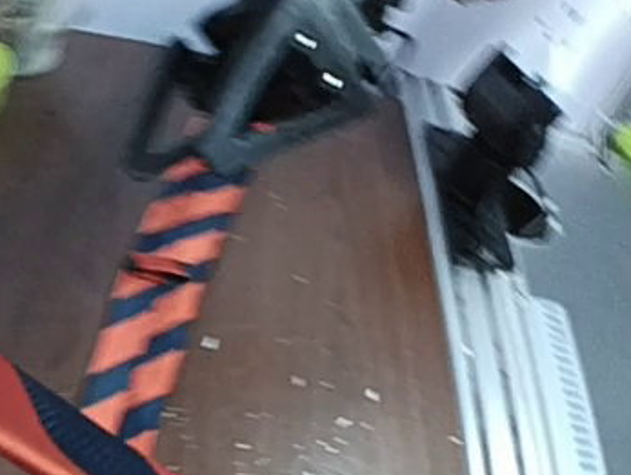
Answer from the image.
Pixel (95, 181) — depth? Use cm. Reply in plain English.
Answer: The distance between the lens and pixel (95, 181) is 47.0cm.
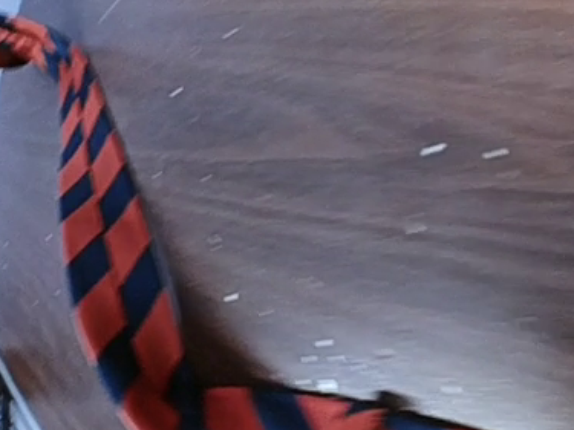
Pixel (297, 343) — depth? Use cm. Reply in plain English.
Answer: The distance between the lens and pixel (297, 343) is 19.3cm.
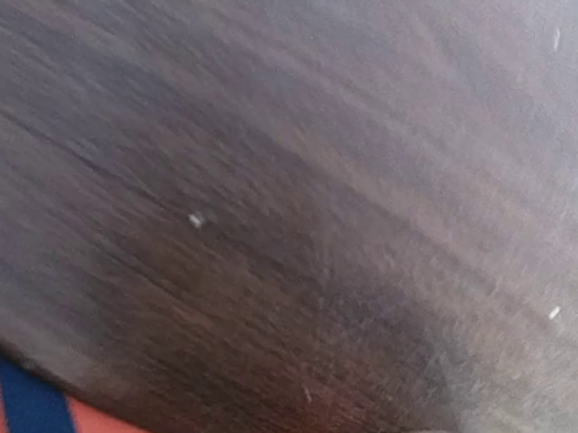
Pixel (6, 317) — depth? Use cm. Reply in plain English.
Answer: The distance between the lens and pixel (6, 317) is 11.3cm.
